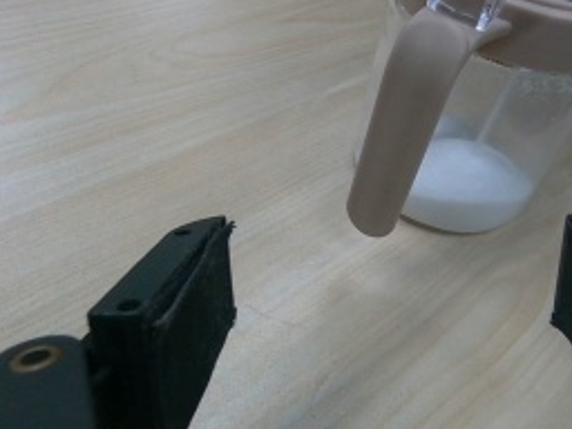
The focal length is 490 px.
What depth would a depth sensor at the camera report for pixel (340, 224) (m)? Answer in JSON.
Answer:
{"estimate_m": 0.186}
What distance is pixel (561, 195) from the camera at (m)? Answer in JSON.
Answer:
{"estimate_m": 0.208}
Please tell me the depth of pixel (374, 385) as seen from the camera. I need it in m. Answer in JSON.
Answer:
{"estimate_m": 0.143}
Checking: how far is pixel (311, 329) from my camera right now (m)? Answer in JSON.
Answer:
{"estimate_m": 0.155}
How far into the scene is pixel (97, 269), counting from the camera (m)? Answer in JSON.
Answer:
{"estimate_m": 0.165}
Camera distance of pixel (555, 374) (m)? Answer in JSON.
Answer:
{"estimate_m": 0.148}
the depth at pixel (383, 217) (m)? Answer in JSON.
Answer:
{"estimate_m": 0.146}
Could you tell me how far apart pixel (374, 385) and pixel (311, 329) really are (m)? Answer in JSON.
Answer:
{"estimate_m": 0.026}
